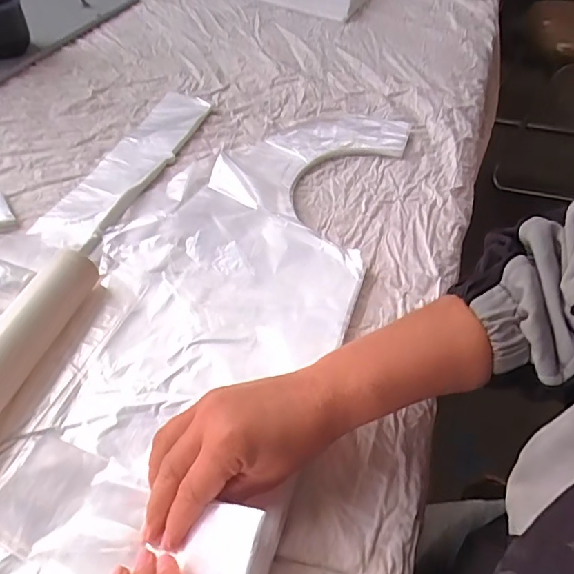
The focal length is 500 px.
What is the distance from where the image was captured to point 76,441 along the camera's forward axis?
0.331 meters

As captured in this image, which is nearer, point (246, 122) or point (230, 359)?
point (230, 359)

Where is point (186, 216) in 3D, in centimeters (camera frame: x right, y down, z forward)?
(-9.4, -6.5, 46.5)

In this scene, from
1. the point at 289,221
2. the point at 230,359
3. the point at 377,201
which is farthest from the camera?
the point at 377,201

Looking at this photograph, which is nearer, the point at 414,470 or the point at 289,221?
the point at 414,470

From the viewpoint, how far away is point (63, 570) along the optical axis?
279 mm

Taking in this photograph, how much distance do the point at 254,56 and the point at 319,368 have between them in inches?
22.15

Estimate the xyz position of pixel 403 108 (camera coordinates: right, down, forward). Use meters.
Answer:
(0.152, -0.234, 0.652)

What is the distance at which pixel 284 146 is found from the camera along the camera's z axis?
56.5 cm

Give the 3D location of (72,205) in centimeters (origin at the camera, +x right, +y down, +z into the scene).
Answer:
(-21.0, -8.0, 48.6)

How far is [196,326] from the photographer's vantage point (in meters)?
0.397

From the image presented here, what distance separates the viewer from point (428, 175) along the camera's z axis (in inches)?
22.02

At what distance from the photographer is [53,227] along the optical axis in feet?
1.519

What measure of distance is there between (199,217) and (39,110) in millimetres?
310

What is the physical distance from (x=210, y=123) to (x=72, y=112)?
0.171 m

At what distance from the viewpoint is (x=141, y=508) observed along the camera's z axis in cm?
30.5

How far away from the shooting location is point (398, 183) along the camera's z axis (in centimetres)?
54.7

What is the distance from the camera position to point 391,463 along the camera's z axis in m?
0.338

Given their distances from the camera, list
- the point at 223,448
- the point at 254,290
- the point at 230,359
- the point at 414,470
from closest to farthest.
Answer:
the point at 223,448 < the point at 414,470 < the point at 230,359 < the point at 254,290

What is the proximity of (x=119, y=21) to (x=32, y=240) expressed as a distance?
553 millimetres

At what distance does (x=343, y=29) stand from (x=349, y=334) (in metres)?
0.615

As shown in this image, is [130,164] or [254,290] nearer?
[254,290]

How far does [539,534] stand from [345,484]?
0.189 metres
